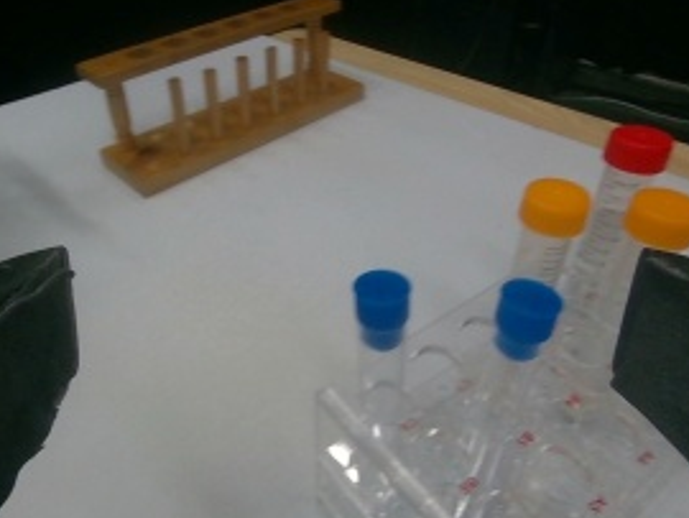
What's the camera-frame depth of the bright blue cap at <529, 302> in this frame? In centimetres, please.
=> Close to 14.8 cm.
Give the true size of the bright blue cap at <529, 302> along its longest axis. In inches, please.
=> 0.8 in.
